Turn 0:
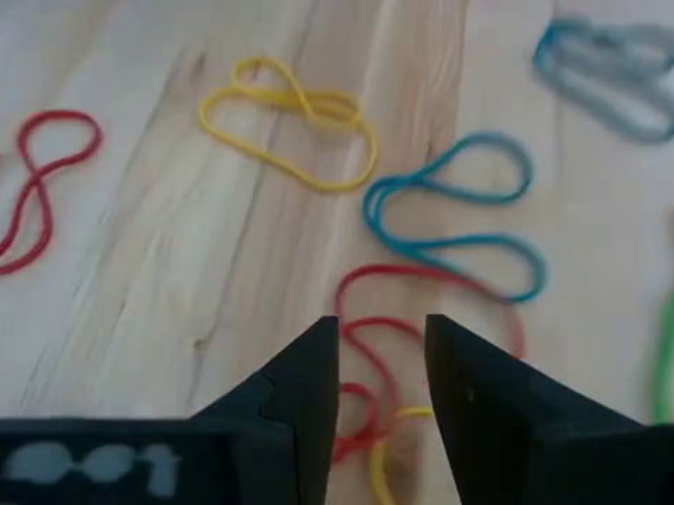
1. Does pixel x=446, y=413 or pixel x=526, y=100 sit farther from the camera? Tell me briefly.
Looks like pixel x=526, y=100.
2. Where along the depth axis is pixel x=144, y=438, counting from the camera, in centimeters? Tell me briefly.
Approximately 3.5 cm.
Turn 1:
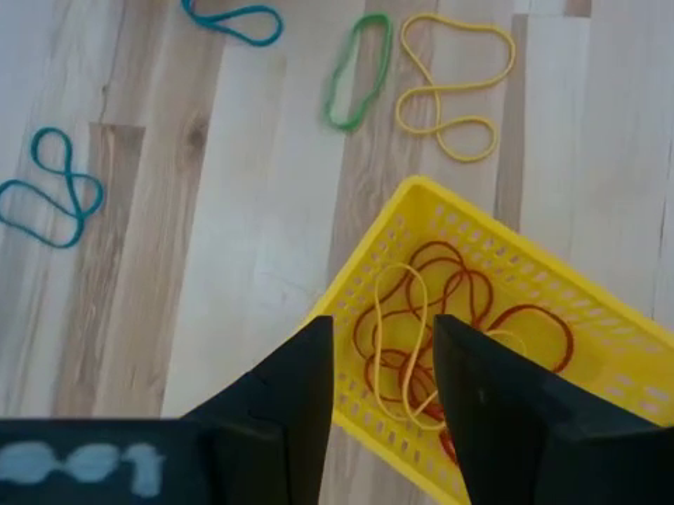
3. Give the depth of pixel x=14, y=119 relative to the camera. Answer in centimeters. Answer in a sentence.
The camera is 31.2 cm from pixel x=14, y=119.
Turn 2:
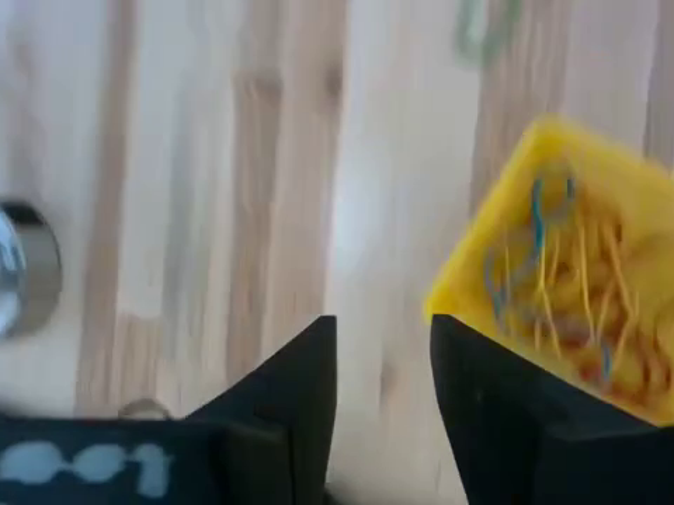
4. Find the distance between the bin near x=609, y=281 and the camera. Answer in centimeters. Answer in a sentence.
Its depth is about 24.4 cm.
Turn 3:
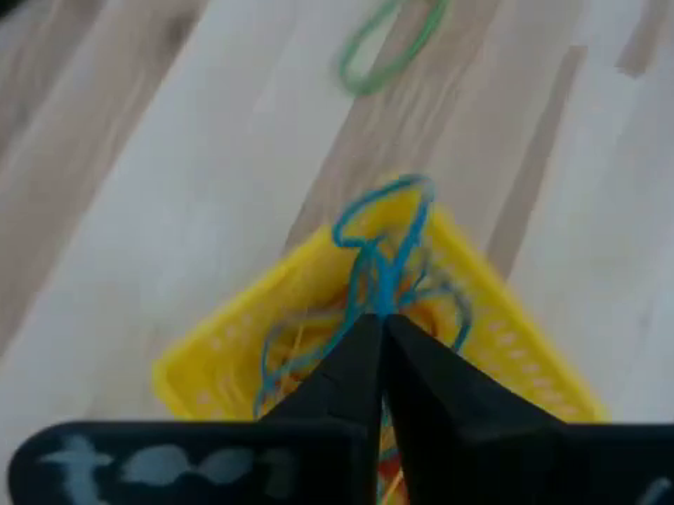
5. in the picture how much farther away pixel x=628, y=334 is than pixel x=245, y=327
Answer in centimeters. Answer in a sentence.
Pixel x=628, y=334 is farther by 3.2 cm.
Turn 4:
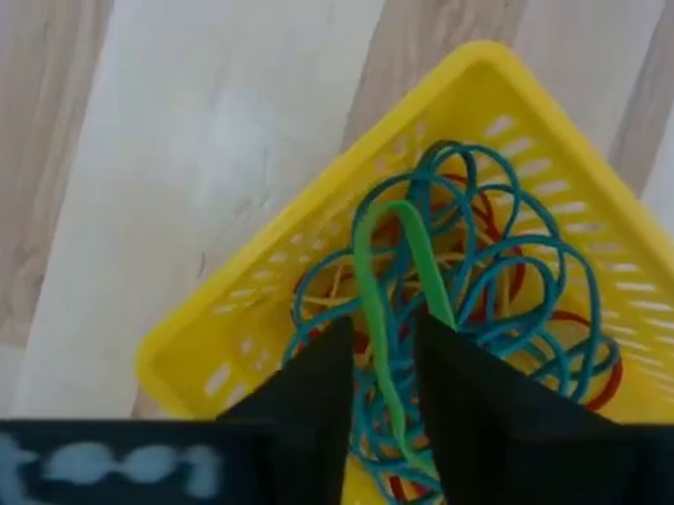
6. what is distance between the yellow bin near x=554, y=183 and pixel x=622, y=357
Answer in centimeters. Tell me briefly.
Estimated: 8.0 cm.
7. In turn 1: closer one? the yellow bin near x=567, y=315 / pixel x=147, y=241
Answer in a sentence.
Pretty sure it's the yellow bin near x=567, y=315.
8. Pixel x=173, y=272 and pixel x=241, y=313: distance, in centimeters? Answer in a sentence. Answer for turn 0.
I get 3.0 cm.
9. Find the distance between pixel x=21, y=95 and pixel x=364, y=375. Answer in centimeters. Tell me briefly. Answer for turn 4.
approx 15.1 cm
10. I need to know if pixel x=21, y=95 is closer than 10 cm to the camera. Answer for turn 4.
nope
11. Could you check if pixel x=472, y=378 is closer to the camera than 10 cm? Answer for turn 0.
yep
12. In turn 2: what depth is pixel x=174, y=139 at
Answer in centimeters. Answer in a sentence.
It's 34.4 cm away.
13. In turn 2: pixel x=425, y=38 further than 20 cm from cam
yep
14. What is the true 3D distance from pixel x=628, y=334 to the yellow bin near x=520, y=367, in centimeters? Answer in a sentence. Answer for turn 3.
My estimate is 6.8 cm.
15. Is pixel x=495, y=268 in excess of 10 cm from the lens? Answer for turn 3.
yep
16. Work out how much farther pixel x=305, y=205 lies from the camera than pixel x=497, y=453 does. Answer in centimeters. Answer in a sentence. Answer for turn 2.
It's 23.8 cm deeper.
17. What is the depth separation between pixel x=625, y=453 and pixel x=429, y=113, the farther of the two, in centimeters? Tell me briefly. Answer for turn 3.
By about 19.6 cm.
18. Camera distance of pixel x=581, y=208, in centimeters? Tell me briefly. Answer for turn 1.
Depth: 25.0 cm.
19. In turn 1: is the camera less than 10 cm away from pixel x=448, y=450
nope
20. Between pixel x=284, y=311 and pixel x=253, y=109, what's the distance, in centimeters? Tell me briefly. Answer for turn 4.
Best guess: 7.0 cm.
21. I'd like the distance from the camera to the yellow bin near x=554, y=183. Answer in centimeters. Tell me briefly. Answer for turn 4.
About 11.2 cm from the camera.
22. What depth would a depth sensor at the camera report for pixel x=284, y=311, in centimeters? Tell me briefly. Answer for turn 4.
Looks like 15.1 cm.
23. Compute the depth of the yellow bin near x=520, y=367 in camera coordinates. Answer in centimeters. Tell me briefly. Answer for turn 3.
About 20.2 cm.
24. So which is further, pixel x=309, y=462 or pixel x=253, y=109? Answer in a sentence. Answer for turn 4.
Pixel x=253, y=109, it's more distant.
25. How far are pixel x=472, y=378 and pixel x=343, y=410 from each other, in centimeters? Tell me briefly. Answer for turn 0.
Somewhere around 7.7 cm.
